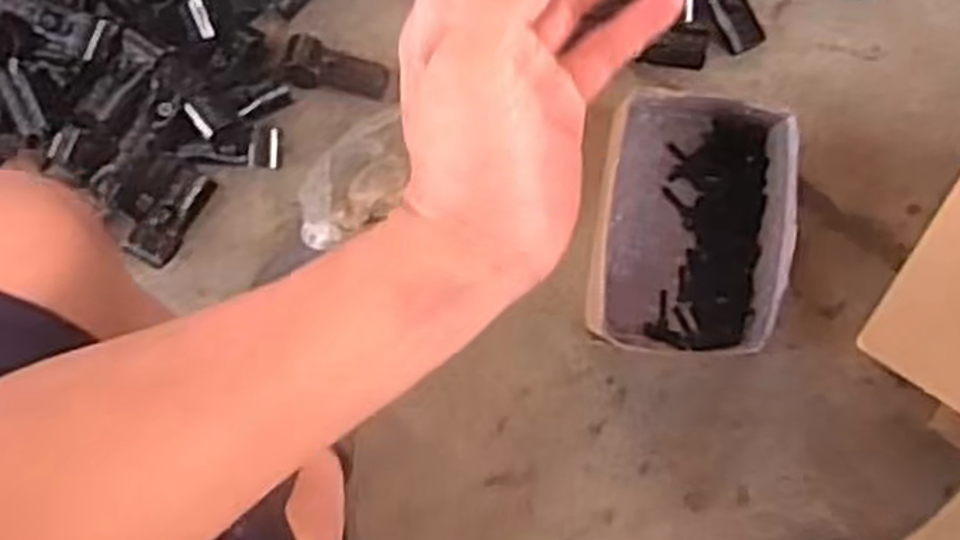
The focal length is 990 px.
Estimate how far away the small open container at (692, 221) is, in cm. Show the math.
Endpoints: (692, 93), (692, 353)
Real span ≈ 20.3 cm
Span in the image = 353 − 93 = 260 px
Distance from the camera = focal length × real span ÷ span in the image = 990 × 20.3 ÷ 260 = 77.3 cm
